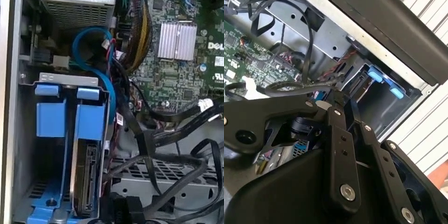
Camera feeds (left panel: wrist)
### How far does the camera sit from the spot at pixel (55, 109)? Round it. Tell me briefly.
Somewhere near 20 centimetres.

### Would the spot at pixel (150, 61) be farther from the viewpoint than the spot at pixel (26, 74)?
Yes.

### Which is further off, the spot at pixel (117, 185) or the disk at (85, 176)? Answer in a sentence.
The spot at pixel (117, 185) is more distant.

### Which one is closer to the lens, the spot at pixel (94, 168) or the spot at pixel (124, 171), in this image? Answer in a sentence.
I'd say the spot at pixel (94, 168).

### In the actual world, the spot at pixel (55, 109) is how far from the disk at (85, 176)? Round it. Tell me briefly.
Roughly 6 centimetres in a straight line.

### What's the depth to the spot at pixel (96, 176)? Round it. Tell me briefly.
Roughly 21 centimetres.

